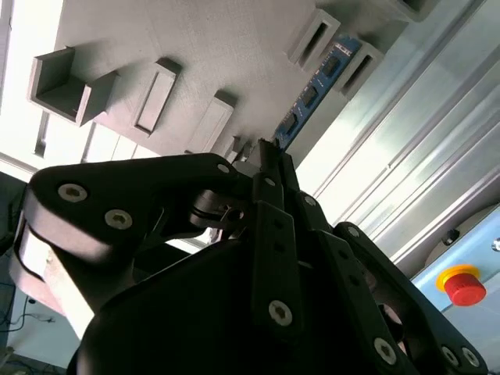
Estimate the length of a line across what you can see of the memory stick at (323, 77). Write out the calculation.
Physical size ~ 6.0 cm
Edges: (278, 140), (352, 38)
Size in pixels = sqrt((352 - 278)**2 + (140 - 38)**2) = 126 px
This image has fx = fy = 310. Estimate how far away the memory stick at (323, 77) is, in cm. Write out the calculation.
Depth = focal length * physical size / size in pixels = 310 * 6.0 / 126 = 14.8 cm
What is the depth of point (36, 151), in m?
0.28
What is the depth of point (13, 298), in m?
1.57
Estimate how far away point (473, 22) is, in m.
0.21
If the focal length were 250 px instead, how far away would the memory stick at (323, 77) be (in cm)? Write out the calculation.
Depth = focal length * physical size / size in pixels = 250 * 6.0 / 126 = 11.9 cm
